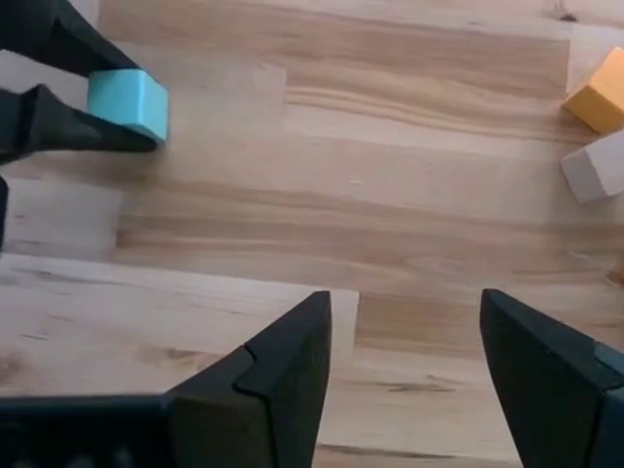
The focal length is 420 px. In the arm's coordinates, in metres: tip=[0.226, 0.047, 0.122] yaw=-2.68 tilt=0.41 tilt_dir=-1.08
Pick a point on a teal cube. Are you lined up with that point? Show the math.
Teal cube: pixel (126, 96)
Going straight down, the gripper lands at: (391, 279)
Error right in the image ≈ -0.141 m
Error up in the image ≈ 0.097 m
Image right, in the arm's axes = (cos(yaw), sin(yaw)) = (cos(-2.68), sin(-2.68)) = (-0.895, -0.445)
Image up, in the arm's axes = (-sin(yaw), cos(yaw)) = (0.445, -0.895)
Move = error right * image right + error up * image up = -0.141 * (-0.895, -0.445) + 0.097 * (0.445, -0.895) = (0.169, -0.024) m
New position = tip + move = (0.226, 0.047) + (0.169, -0.024) = (0.395, 0.023) m
Length of the move = sqrt(0.169^2 + (-0.024)^2) = 0.171 m
Lined up (within 0.02 m)? 0.171 >= 0.02, so no
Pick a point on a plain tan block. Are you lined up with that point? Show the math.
Plain tan block: pixel (606, 168)
Going straight down, the gripper lands at: (391, 279)
Error right in the image ≈ 0.115 m
Error up in the image ≈ 0.060 m
Image right, in the arm's axes = (cos(yaw), sin(yaw)) = (cos(-2.68), sin(-2.68)) = (-0.895, -0.445)
Image up, in the arm's axes = (-sin(yaw), cos(yaw)) = (0.445, -0.895)
Move = error right * image right + error up * image up = 0.115 * (-0.895, -0.445) + 0.060 * (0.445, -0.895) = (-0.076, -0.105) m
New position = tip + move = (0.226, 0.047) + (-0.076, -0.105) = (0.150, -0.058) m
Length of the move = sqrt((-0.076)^2 + (-0.105)^2) = 0.130 m
Lined up (within 0.02 m)? 0.130 >= 0.02, so no
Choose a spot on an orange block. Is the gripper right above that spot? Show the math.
Orange block: pixel (606, 103)
Going straight down, the gripper lands at: (391, 279)
Error right in the image ≈ 0.119 m
Error up in the image ≈ 0.097 m
Image right, in the arm's axes = (cos(yaw), sin(yaw)) = (cos(-2.68), sin(-2.68)) = (-0.895, -0.445)
Image up, in the arm's axes = (-sin(yaw), cos(yaw)) = (0.445, -0.895)
Move = error right * image right + error up * image up = 0.119 * (-0.895, -0.445) + 0.097 * (0.445, -0.895) = (-0.063, -0.140) m
New position = tip + move = (0.226, 0.047) + (-0.063, -0.140) = (0.163, -0.093) m
Length of the move = sqrt((-0.063)^2 + (-0.140)^2) = 0.154 m
Lined up (within 0.02 m)? 0.154 >= 0.02, so no
